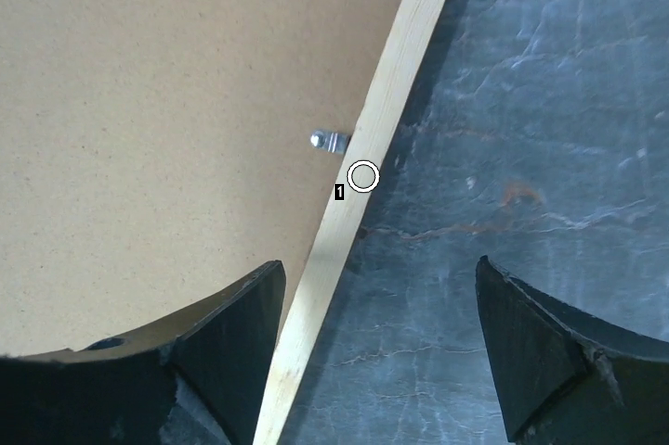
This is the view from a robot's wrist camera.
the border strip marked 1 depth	6 inches.
